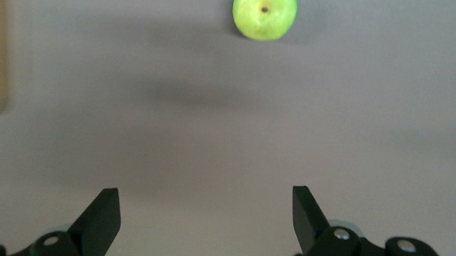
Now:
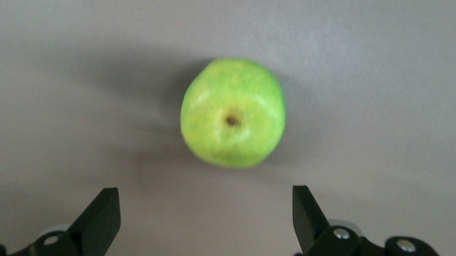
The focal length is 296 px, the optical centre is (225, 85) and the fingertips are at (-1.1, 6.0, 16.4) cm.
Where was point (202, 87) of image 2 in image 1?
out of view
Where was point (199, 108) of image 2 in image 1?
[245, 3]
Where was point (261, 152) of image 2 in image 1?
[284, 26]
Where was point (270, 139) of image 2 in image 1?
[289, 17]
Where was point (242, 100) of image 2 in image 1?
out of view
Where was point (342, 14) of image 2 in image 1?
out of view
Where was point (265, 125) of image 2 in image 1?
[284, 8]
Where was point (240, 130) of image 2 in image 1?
[270, 14]
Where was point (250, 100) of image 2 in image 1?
out of view
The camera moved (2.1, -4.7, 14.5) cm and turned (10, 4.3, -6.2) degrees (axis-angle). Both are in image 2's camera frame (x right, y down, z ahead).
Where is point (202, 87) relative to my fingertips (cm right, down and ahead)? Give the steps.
Same point in image 1: out of view, so can't triangulate
Depth ≈ 20.1 cm
Right of the camera = (x - centre x) × depth / focal length = (202 - 225) × 20.1 / 296 = -1.6 cm
Down from the camera = (y - centre y) × depth / focal length = (87 - 85) × 20.1 / 296 = 0.1 cm
From the fingertips = (right, down, depth) - fingertips = (-1.6, 0.1, 20.1) - (-1.1, 6.0, 16.4) = (-0.5, -5.9, 3.7) cm
Between the fingers? no
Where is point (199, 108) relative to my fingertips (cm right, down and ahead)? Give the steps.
Same point in image 1: (245, 3)
Lens distortion: small
With the camera's turn undone = (245, 3) rotated by (-10, -4.3, 6.2) degrees = (228, 58)
Parallax in y = 58 - 108 = -50 px
Pixels from centre = 58 - 85 = -27 px
Depth = (focal length × move down - pixels from centre × move ahead) / parallax = (296 × (-4.7) - (-27) × 14.5) / (-50) = (-1391.2 - (-391.5)) / (-50) = -999.7 / (-50) = 20.0 cm
Right of the camera = (x - centre x) × depth / focal length = (199 - 225) × 20.0 / 296 = -1.8 cm
Down from the camera = (y - centre y) × depth / focal length = (108 - 85) × 20.0 / 296 = 1.6 cm
From the fingertips = (right, down, depth) - fingertips = (-1.8, 1.6, 20.0) - (-1.1, 6.0, 16.4) = (-0.7, -4.4, 3.6) cm
Between the fingers? no
